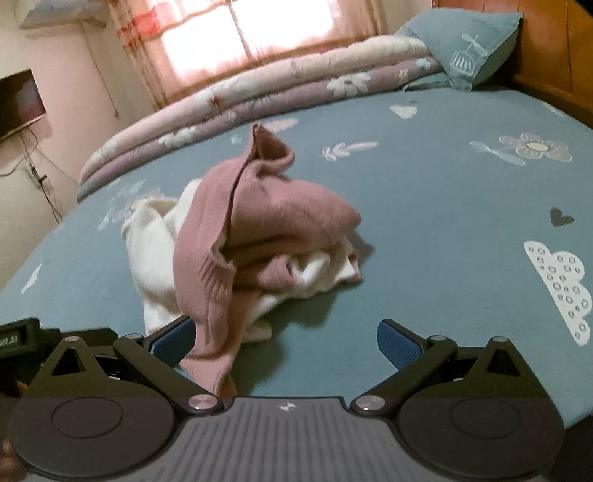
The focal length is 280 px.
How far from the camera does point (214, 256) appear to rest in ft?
0.639

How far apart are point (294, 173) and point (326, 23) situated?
7.087 feet

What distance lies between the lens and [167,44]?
1.914 metres

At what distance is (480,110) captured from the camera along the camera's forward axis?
56.7 centimetres

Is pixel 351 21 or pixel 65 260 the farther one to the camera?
pixel 351 21

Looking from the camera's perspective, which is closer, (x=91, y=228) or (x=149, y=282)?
(x=149, y=282)

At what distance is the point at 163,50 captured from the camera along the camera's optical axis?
6.383 feet

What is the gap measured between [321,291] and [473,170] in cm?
31.0

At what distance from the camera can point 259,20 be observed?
1817 mm

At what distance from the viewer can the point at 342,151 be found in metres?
0.536

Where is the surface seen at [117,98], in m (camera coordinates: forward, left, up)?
(2.072, 1.690, 1.395)

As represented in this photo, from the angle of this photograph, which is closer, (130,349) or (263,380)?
(130,349)

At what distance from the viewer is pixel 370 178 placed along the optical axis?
423 mm

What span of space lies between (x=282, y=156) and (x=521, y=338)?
0.307 meters

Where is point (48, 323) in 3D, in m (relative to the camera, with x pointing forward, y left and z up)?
(0.373, 0.481, -0.153)

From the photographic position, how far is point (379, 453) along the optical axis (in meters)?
0.039

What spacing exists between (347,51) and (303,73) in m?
0.193
